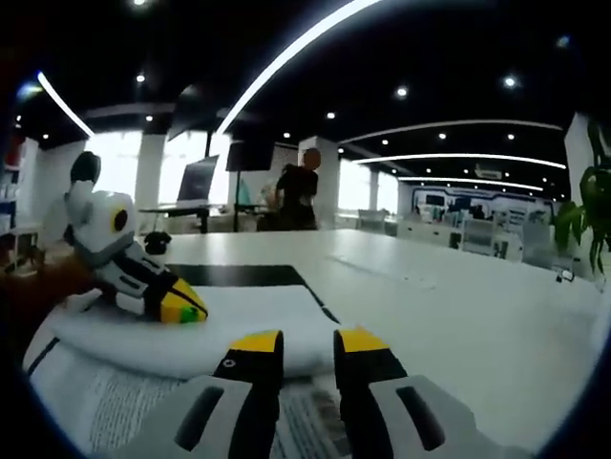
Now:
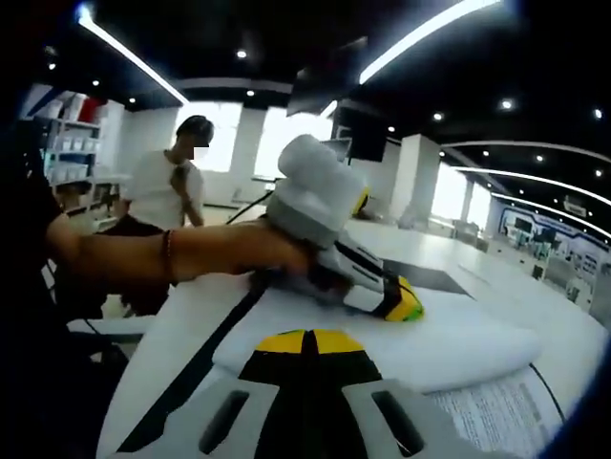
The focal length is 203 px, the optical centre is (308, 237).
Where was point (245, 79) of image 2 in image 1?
[145, 104]
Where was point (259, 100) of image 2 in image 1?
[158, 125]
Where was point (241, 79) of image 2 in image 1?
[141, 105]
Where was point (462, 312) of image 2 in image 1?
[310, 302]
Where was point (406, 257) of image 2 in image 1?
[273, 258]
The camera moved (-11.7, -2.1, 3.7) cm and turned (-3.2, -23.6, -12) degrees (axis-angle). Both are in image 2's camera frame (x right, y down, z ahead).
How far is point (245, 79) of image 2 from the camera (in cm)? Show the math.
In image 1: (145, 104)
Lens distortion: too large to triangulate
Depth by eye ≈ 271.6 cm
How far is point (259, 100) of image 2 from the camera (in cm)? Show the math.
In image 1: (158, 125)
Lens distortion: too large to triangulate
Depth by eye ≈ 348.6 cm
